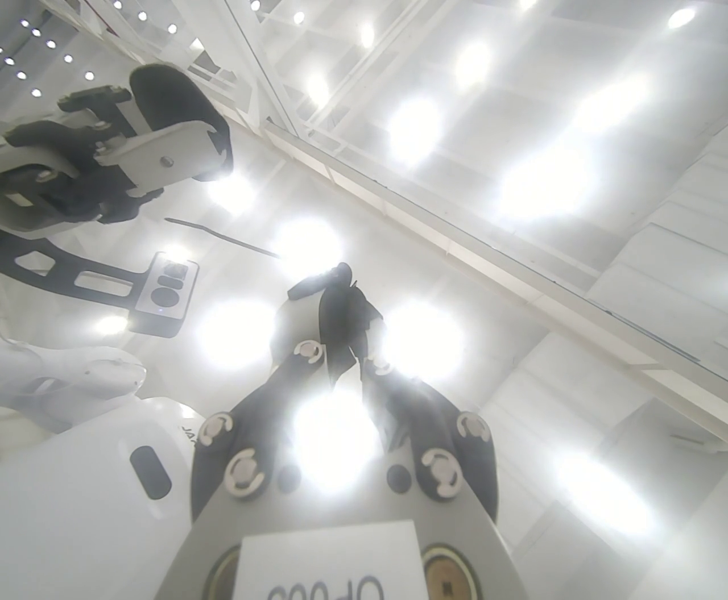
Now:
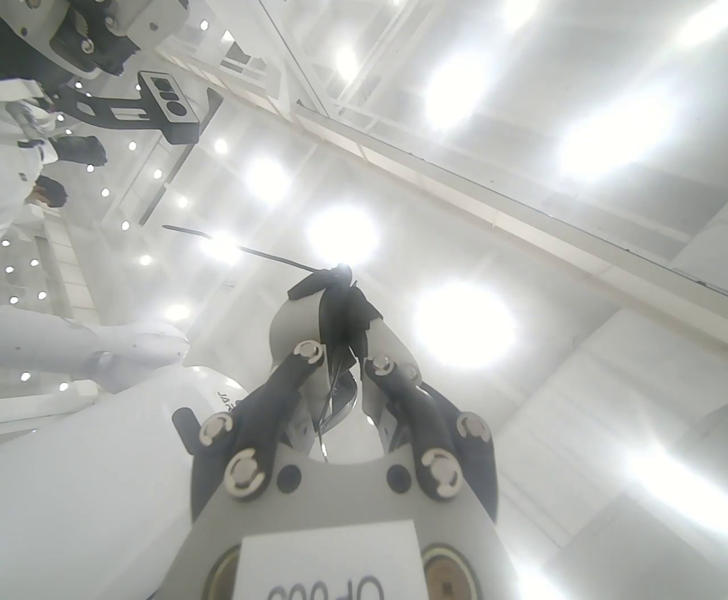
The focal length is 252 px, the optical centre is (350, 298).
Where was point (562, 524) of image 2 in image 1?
[505, 534]
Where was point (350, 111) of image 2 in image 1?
[319, 134]
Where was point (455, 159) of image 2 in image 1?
[415, 190]
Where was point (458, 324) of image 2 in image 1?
[414, 342]
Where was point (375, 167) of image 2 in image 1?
[342, 189]
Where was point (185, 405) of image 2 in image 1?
[145, 444]
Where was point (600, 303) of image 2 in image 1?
[534, 326]
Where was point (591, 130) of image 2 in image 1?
[525, 178]
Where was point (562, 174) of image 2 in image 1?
[503, 212]
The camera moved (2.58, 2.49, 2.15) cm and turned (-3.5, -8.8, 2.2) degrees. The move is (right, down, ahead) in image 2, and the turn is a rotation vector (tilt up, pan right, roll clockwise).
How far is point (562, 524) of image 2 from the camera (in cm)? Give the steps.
Same point in image 1: (505, 534)
Lens distortion: small
Corrected for the turn = (505, 534) rotated by (3.5, 8.8, -2.2) degrees = (563, 524)
Disparity in x = 563 - 562 = 1 px, too small to triangulate
Depth by eye ~ 461.2 cm
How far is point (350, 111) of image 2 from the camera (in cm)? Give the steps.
Same point in image 1: (319, 134)
Lens distortion: small
Corrected for the turn = (319, 134) rotated by (3.5, 8.8, -2.2) degrees = (351, 113)
Disparity in y = 113 - 111 = 2 px, too small to triangulate
Depth by eye ~ 485.1 cm
